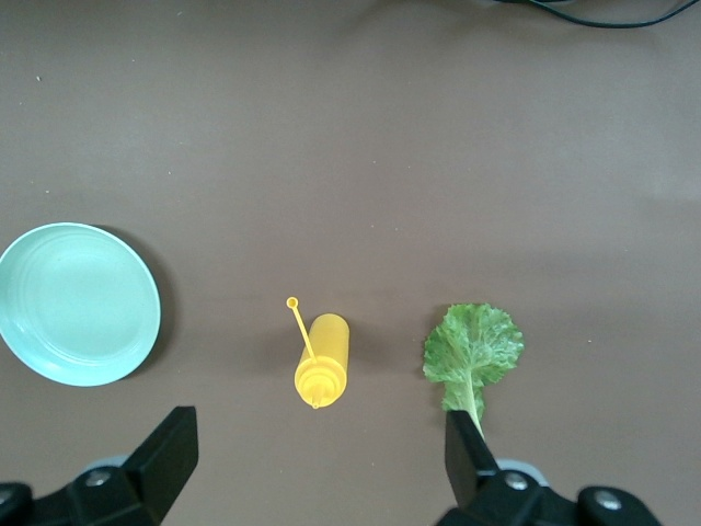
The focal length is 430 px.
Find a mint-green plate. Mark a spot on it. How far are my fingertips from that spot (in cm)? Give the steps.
Where the fingertips would meet: pixel (325, 419), depth ≈ 16.4 cm
Mint-green plate: pixel (79, 295), depth ≈ 51.4 cm
Forward = object depth - fingertip depth = 51.4 - 16.4 = 35.0 cm
Right of the fingertips ≈ -32.5 cm
Down from the fingertips ≈ -2.2 cm
Straight-line distance = sqrt(forward^2 + right^2 + down^2) = sqrt(35.0^2 + (-32.5)^2 + (-2.2)^2) = 47.8 cm
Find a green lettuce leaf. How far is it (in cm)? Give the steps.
Location: (475, 345)
Edges: (442, 404), (495, 308)
Size in pixels = sqrt((495 - 442)^2 + (404 - 308)^2) = 110 px
Physical size ≈ 13.3 cm
Depth = focal length * physical size / size in pixels = 430 * 13.3 / 110 = 52.0 cm
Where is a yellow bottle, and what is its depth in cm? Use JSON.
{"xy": [322, 369], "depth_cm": 37.3}
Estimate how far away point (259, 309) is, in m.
0.518
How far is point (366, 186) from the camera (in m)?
0.491
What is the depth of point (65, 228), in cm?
48.6
